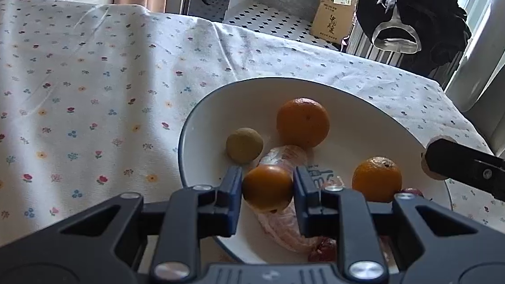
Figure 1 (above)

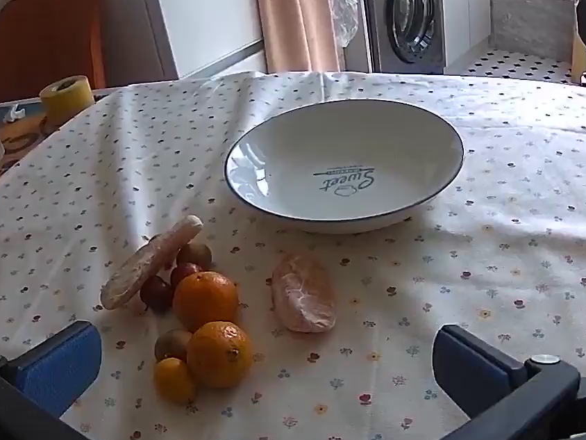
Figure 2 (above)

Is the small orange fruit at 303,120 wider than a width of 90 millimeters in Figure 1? No.
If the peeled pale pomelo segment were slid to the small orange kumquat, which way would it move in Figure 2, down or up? Down.
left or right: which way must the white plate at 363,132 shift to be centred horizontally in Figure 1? Left.
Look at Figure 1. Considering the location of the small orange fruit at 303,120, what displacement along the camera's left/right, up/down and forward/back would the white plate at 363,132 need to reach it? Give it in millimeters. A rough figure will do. 58 millimeters left, then 14 millimeters up, then 32 millimeters back.
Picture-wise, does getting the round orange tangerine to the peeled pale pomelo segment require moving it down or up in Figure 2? Up.
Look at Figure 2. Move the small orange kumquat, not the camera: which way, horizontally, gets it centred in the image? Right.
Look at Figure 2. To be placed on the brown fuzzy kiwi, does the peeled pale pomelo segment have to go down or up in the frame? Down.
